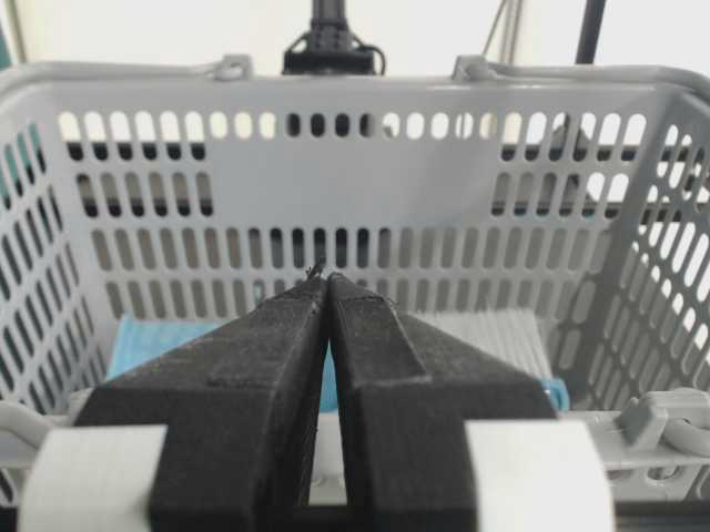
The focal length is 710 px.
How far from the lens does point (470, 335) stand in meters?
0.49

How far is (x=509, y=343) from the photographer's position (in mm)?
488
